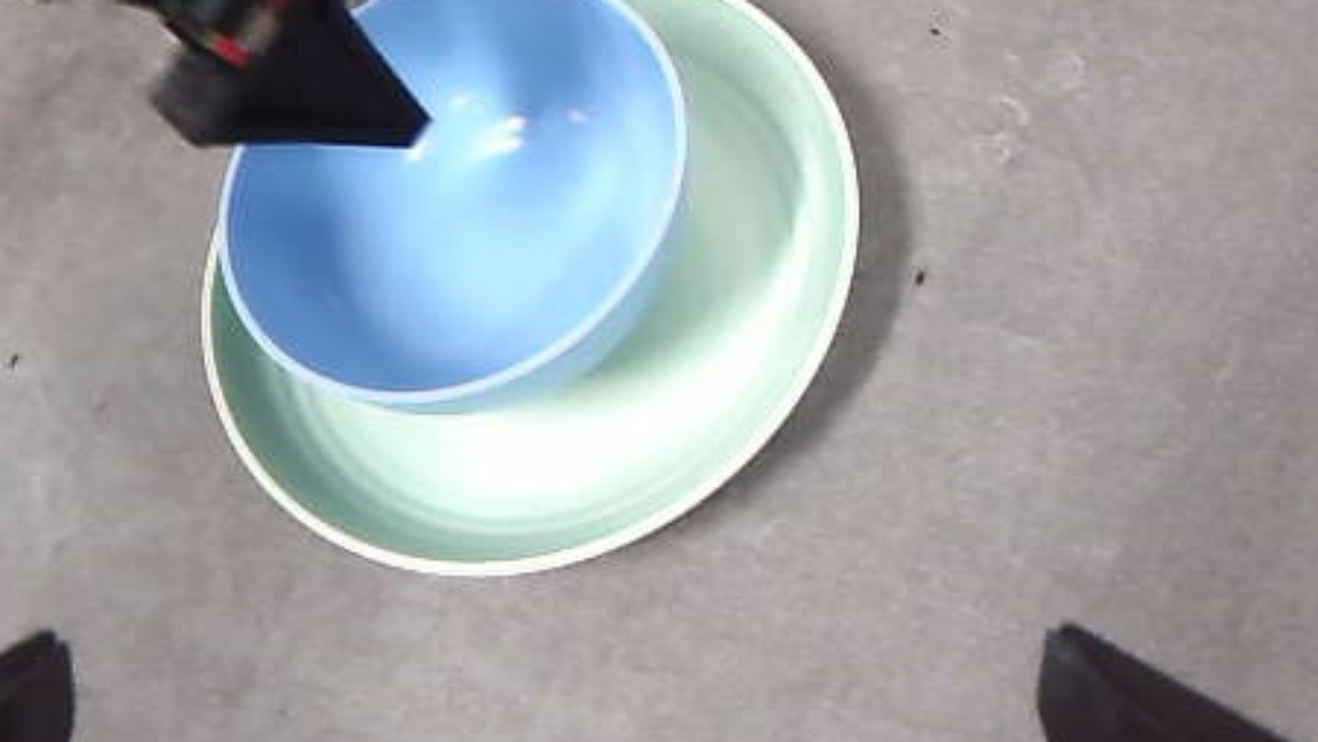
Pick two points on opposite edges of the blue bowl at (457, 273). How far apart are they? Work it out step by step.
Physical size ≈ 13.2 cm
Edges: (314, 380), (630, 12)
Size in pixels = √((630 - 314)² + (380 - 12)²) = 485 px
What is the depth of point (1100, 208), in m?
0.360
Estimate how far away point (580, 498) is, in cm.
36.6
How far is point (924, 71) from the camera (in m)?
0.393
